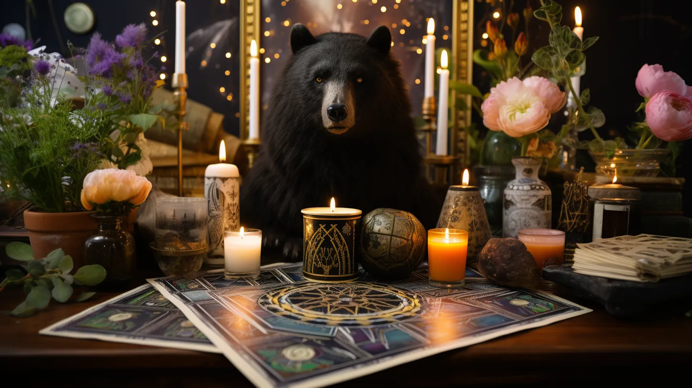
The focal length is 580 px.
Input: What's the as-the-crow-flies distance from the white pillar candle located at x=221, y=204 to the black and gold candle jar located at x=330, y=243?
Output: 7.5 inches
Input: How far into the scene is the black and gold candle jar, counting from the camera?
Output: 30.8 inches
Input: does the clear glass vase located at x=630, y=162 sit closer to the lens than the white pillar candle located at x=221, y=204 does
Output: nope
